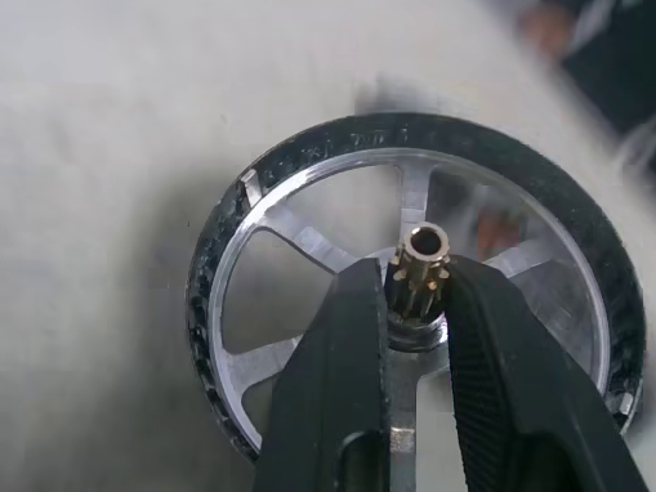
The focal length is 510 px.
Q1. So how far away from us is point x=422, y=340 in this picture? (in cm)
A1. I'd estimate 10.1 centimetres.

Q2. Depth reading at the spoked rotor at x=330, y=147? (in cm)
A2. That's 12.1 centimetres.

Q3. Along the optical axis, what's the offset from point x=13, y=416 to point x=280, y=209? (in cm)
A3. by 4.1 centimetres

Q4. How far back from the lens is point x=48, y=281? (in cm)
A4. Around 9.4 centimetres.

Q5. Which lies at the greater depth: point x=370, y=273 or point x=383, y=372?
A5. Farther: point x=370, y=273

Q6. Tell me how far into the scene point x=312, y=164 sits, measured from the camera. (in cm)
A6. About 12.2 centimetres from the camera.

